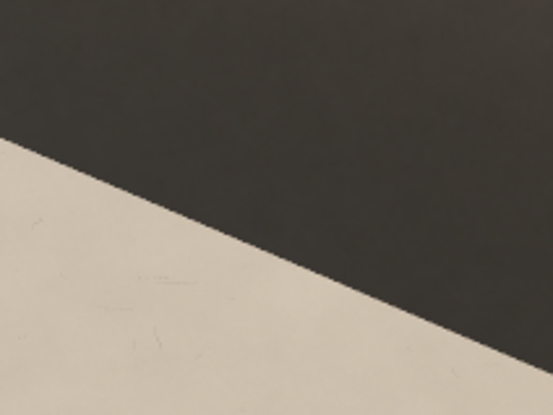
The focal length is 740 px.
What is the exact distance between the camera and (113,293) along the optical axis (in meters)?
0.25

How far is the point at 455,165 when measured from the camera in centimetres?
229.7

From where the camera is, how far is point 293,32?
285.9 centimetres

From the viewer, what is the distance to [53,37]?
2.35 meters

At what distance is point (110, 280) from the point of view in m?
0.25

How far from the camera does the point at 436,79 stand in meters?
2.81

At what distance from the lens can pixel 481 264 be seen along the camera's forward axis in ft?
6.25
